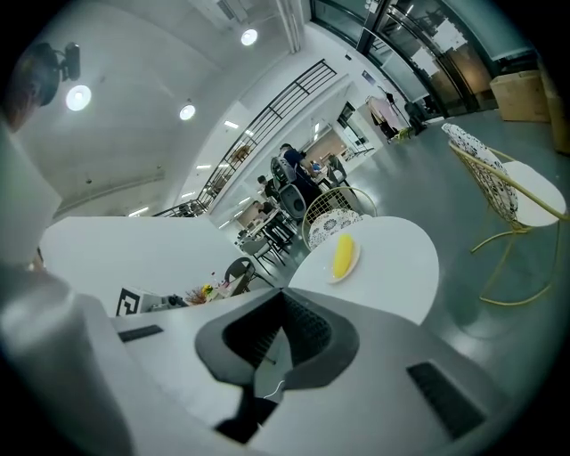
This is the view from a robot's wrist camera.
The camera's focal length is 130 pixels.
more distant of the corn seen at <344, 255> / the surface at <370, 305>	The corn seen at <344, 255>
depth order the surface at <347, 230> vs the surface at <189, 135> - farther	The surface at <189, 135>
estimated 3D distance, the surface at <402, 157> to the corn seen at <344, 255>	3.3m
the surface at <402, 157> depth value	2.2m
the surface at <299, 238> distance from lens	2.9m
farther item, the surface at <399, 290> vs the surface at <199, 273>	The surface at <199, 273>
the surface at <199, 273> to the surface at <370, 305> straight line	3.1m
